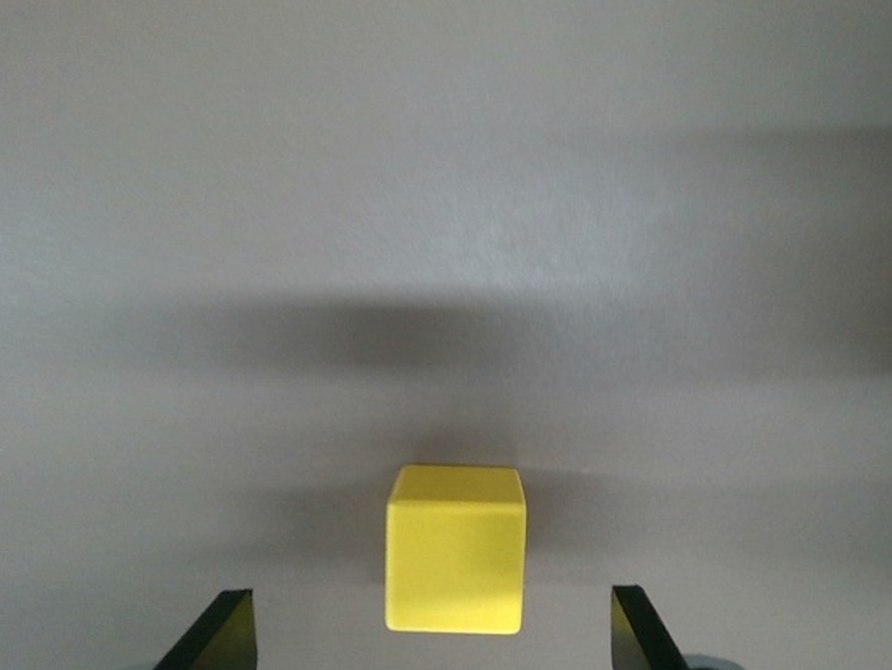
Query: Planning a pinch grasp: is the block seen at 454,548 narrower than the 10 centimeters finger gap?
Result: yes
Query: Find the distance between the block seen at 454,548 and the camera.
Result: about 21.9 centimeters
